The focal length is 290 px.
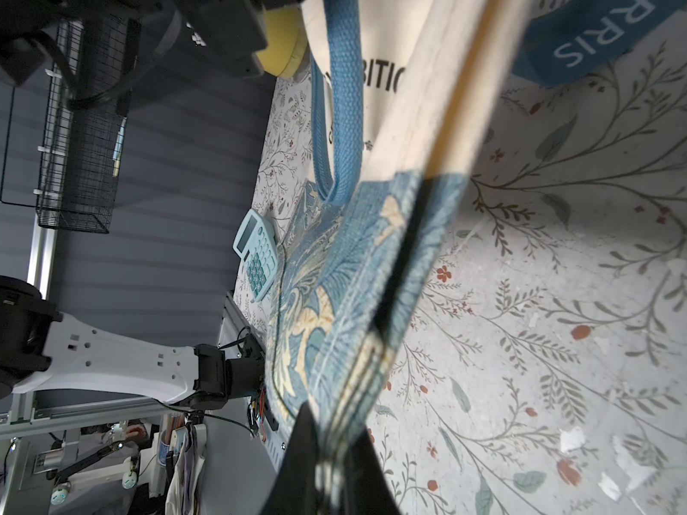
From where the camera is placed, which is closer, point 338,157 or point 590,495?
point 338,157

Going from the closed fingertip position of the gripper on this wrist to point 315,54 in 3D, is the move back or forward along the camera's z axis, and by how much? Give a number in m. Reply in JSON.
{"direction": "forward", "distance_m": 0.055}

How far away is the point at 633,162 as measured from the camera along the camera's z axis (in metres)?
0.177

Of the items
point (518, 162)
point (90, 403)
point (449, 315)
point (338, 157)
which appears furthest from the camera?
point (90, 403)

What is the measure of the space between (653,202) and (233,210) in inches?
28.90

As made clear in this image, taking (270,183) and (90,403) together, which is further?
(90,403)

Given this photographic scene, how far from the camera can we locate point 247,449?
1.829 ft

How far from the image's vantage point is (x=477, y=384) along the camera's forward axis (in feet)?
0.768

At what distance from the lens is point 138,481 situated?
1128 millimetres

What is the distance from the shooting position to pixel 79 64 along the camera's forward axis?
1.629 feet

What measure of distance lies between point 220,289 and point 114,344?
432mm

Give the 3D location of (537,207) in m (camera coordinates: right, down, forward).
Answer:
(0.140, -0.034, 0.214)

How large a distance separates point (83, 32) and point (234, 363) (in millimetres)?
607

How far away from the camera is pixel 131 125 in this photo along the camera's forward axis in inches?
22.70

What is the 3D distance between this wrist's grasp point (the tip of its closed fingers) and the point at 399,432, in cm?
22.9

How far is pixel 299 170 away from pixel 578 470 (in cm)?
48.1

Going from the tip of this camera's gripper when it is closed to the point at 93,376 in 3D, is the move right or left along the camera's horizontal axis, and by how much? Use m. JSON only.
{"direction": "left", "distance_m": 0.279}

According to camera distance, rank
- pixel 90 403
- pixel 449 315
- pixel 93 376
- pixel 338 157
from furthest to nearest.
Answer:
1. pixel 90 403
2. pixel 93 376
3. pixel 449 315
4. pixel 338 157

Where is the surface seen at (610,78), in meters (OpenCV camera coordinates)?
(0.170, -0.107, 0.189)

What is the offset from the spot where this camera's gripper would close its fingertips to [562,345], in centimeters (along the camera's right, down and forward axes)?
(14.5, 0.4, 9.8)

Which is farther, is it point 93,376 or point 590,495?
point 93,376

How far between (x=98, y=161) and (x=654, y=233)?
0.771m

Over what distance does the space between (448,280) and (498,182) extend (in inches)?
3.39

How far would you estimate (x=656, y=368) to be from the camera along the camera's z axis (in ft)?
0.532

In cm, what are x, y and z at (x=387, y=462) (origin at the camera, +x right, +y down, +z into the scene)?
(4.3, 19.2, 29.4)

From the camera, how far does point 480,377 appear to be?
0.763 ft

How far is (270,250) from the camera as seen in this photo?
53.7cm
